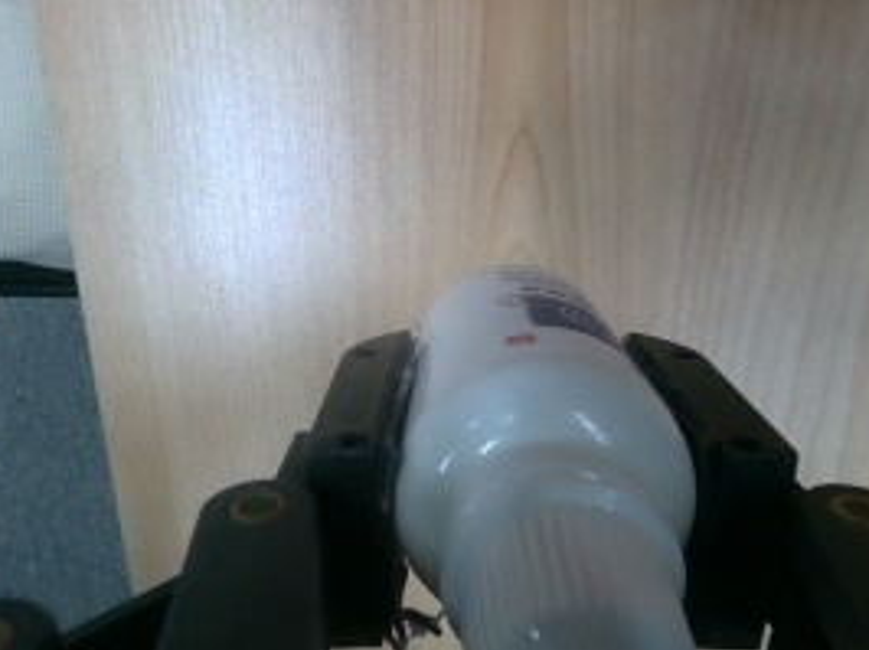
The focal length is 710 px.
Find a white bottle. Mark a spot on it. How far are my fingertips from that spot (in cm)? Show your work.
Where the fingertips would meet: at (502, 403), depth ~ 11.2 cm
White bottle: at (547, 475), depth ~ 6.8 cm
Forward = object depth - fingertip depth = 6.8 - 11.2 = -4.4 cm
Right of the fingertips ~ 0.1 cm
Down from the fingertips ~ 0.4 cm
Distance = sqrt(forward**2 + right**2 + down**2) = sqrt((-4.4)**2 + 0.1**2 + 0.4**2) = 4.4 cm
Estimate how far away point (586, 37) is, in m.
0.179
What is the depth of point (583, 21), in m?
0.178
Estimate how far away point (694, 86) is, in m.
0.182
